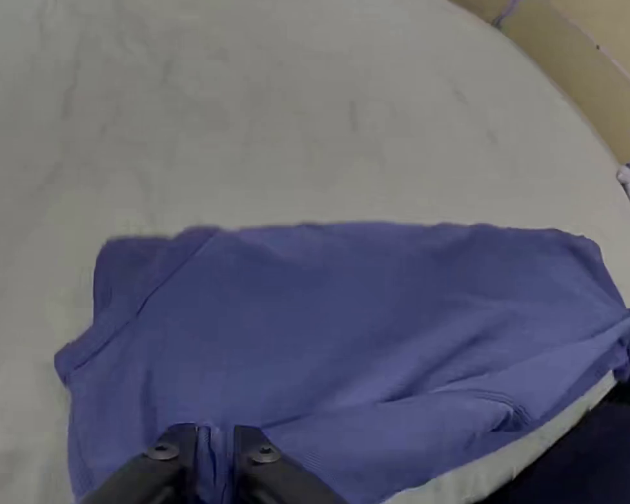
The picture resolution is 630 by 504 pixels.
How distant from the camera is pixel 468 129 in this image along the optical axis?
0.419 metres

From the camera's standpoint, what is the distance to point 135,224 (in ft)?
0.597

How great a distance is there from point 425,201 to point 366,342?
15.7 cm

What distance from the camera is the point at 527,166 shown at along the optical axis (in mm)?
452

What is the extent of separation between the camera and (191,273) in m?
0.168

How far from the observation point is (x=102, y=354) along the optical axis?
13.5 cm

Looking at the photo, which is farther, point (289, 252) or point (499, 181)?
point (499, 181)

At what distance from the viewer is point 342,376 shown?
172mm

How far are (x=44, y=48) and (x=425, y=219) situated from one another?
1.152 ft

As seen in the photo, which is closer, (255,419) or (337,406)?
(255,419)

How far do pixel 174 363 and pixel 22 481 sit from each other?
0.090 m

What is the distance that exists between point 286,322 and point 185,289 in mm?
50

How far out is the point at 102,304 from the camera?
14.8 centimetres

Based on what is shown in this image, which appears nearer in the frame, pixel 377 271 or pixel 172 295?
pixel 172 295

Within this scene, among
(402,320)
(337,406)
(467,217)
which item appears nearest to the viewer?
(337,406)

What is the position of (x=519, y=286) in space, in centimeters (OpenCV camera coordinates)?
(16.5, 2.5, 27.0)

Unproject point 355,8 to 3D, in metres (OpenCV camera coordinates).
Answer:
(0.089, -0.394, 0.524)

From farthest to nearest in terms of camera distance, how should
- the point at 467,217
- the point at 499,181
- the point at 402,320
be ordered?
the point at 499,181 > the point at 467,217 > the point at 402,320

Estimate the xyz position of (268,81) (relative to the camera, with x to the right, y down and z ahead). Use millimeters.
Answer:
(-34, -149, 300)

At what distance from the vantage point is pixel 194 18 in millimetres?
323

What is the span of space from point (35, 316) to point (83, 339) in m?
0.030

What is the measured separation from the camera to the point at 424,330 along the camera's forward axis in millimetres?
198

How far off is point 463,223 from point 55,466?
1.068 feet
